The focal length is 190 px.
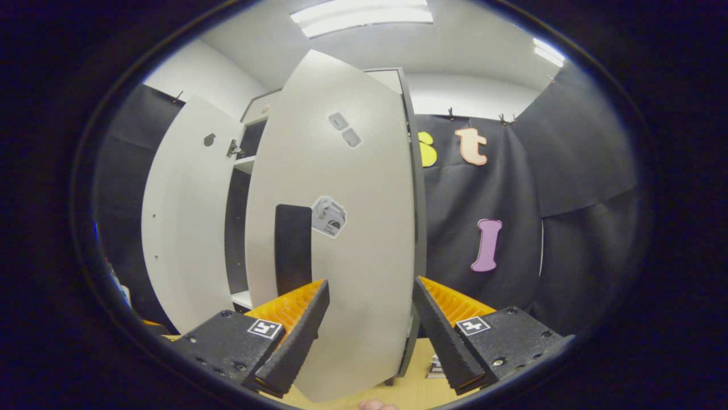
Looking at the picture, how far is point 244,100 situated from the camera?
4.860 ft

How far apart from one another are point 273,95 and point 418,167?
0.575 meters

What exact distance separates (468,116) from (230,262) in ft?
4.846

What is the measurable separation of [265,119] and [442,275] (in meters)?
1.036

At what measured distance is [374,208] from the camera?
270 millimetres

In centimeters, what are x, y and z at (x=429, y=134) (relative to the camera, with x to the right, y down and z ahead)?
(37.8, -49.9, 93.0)

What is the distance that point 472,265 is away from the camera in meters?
0.743

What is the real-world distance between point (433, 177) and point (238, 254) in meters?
0.918

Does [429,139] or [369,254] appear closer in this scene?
[369,254]

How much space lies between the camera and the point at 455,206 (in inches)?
31.91

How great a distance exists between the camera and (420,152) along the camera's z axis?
325mm

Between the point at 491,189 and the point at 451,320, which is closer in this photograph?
the point at 451,320

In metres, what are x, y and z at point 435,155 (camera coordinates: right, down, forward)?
(0.380, -0.329, 0.890)

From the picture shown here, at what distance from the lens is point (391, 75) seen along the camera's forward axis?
0.386 m

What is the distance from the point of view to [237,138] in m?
0.422

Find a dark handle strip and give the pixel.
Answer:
(293, 245)

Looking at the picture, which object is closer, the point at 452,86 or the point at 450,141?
the point at 450,141

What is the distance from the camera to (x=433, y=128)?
0.939 m
